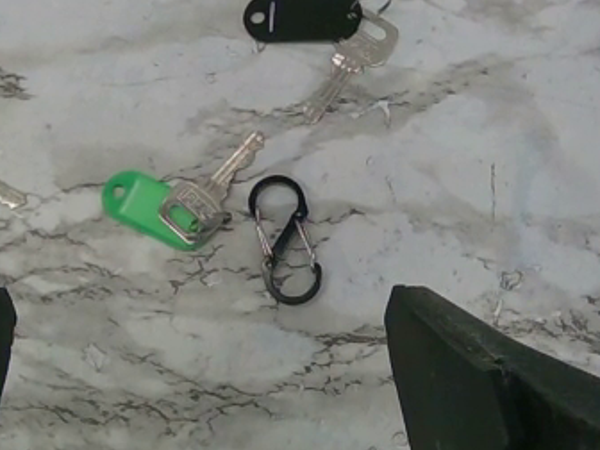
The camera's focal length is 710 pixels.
When the wrist drifts right in the image from above the green-tagged key seen at (133, 193), is it going away from or toward the black-tagged key seen at (284, 15)?
toward

Sliding the black carabiner straight sideways in the image until it meets the green-tagged key seen at (133, 193), which direction would it travel: right or left?
left

Counting pixel rows from the top of the image, which of the black carabiner or the black-tagged key seen at (284, 15) has the higher row index?
the black carabiner

